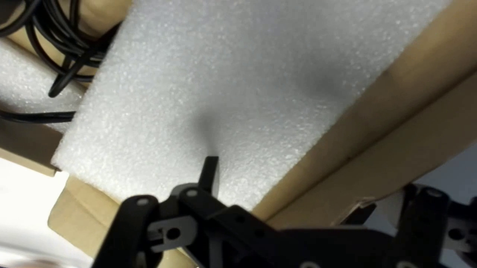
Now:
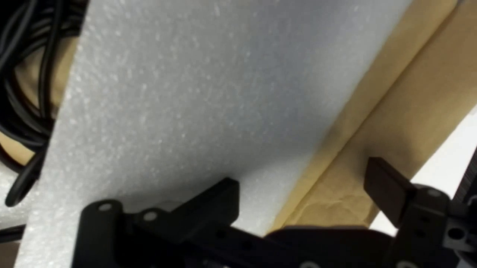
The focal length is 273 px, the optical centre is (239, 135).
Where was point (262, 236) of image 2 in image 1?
on the gripper
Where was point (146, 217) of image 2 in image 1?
on the gripper
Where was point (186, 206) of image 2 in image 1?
on the gripper
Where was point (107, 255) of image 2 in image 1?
on the gripper
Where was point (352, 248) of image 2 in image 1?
on the gripper
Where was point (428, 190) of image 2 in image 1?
on the gripper
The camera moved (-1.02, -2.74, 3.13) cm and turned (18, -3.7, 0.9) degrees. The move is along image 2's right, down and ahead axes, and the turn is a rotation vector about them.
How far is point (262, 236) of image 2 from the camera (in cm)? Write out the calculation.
Match in image 1: it moves with the camera, so can't triangulate
Depth by eye ≈ 8.3 cm
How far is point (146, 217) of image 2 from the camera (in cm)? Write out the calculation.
Match in image 1: it moves with the camera, so can't triangulate
Depth by eye ≈ 9.8 cm
